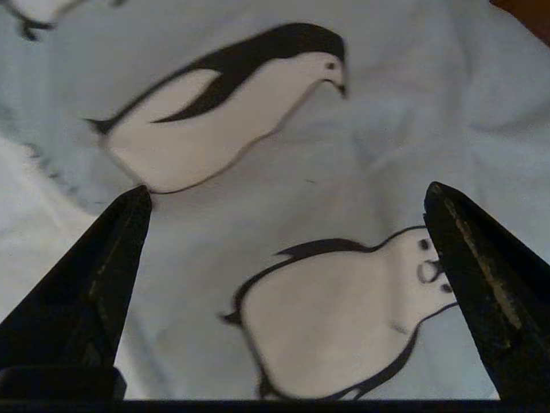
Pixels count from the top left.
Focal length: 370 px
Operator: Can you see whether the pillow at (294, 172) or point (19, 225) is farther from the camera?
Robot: The more distant is point (19, 225).
